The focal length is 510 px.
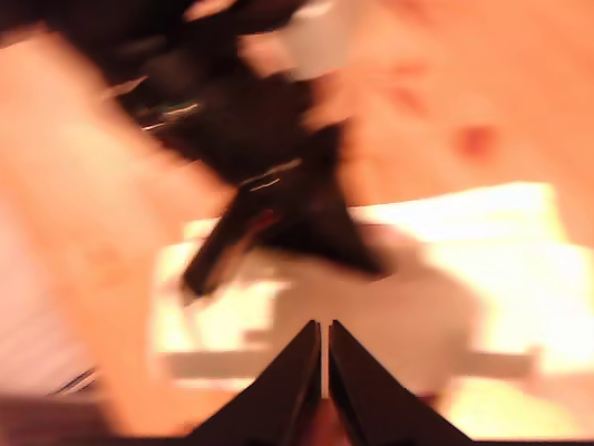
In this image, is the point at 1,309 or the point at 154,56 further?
the point at 1,309

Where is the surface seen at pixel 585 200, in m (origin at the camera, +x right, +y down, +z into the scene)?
(0.178, -0.014, 0.308)

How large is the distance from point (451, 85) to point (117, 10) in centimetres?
23.6

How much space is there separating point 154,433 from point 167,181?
0.166 meters

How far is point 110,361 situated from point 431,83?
28.5cm

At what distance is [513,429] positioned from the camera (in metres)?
0.282

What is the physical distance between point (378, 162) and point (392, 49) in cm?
8.6

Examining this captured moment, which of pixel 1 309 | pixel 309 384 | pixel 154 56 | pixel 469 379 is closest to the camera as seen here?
pixel 309 384

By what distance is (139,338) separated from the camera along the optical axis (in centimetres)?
33.7

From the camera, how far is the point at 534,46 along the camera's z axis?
341 millimetres

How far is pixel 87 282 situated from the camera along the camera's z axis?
0.354m

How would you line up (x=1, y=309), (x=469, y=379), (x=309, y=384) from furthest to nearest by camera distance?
(x=1, y=309)
(x=469, y=379)
(x=309, y=384)

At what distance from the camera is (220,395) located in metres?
0.318

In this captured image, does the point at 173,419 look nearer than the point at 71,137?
Yes

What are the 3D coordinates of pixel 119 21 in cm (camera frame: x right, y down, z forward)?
(-6.3, -7.2, 18.5)

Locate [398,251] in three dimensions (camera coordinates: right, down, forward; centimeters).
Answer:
(6.5, 1.8, 32.1)

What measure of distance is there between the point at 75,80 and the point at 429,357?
0.329 m

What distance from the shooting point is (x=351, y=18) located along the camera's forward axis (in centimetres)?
18.2

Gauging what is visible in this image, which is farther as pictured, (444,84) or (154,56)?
(444,84)

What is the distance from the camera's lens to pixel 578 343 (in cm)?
28.7

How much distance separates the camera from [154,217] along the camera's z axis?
1.170ft

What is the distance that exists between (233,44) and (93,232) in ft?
0.690

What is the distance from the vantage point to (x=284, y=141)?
23.5 cm
